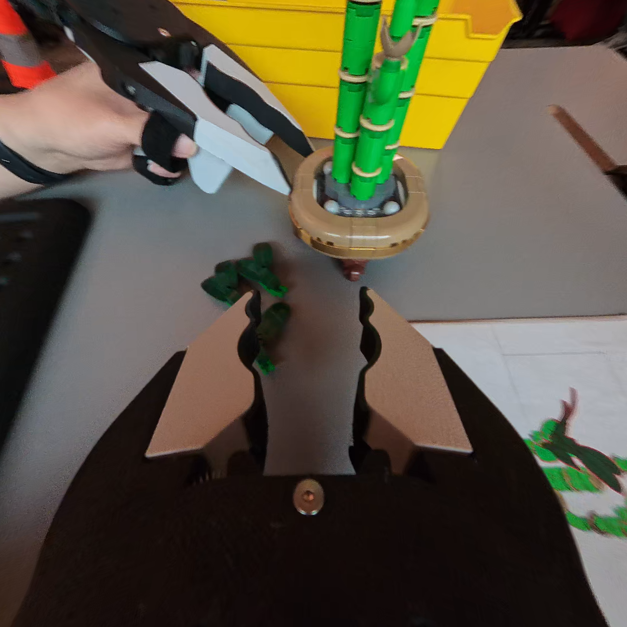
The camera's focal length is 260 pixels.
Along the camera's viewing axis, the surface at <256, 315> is 13 centimeters out.
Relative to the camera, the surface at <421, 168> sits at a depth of 27 centimeters.
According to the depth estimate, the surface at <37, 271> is 19 centimeters from the camera.
